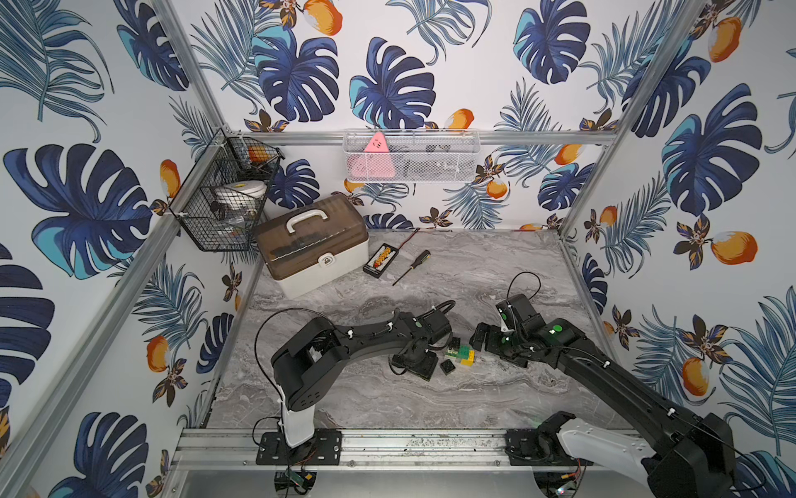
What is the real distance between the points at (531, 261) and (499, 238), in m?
0.151
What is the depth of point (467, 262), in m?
1.137
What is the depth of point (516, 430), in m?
0.791
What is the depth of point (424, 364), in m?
0.781
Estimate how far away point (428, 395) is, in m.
0.844
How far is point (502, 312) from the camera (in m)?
0.658
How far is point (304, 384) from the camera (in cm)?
46.8
